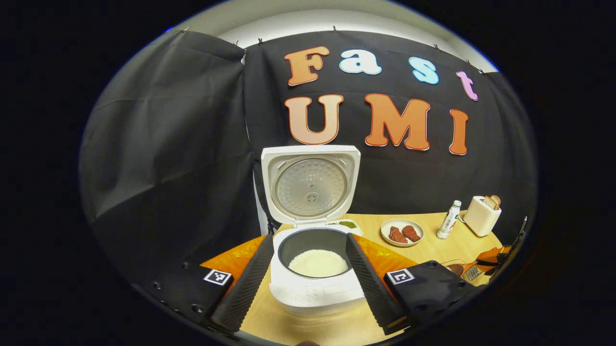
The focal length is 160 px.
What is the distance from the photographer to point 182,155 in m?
0.46

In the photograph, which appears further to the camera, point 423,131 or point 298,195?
point 423,131

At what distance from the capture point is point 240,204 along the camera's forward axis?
0.89 meters

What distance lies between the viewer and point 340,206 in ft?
1.39

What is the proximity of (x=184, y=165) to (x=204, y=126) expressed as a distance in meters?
0.24

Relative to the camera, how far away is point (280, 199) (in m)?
0.39

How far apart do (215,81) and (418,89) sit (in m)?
1.07

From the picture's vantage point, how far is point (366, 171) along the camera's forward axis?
2.471 ft

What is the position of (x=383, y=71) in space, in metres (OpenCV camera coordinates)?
(0.396, -0.620, 0.551)

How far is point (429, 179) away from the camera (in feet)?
1.99

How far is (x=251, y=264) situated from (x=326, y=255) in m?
0.40

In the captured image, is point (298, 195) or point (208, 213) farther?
point (208, 213)

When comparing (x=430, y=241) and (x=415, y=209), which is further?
(x=415, y=209)

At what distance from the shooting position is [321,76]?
687mm

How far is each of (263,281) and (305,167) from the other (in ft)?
1.33

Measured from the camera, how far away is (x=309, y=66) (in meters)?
0.69

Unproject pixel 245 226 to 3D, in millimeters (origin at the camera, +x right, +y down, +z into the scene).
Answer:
(-420, 382, 920)

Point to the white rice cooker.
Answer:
(315, 293)
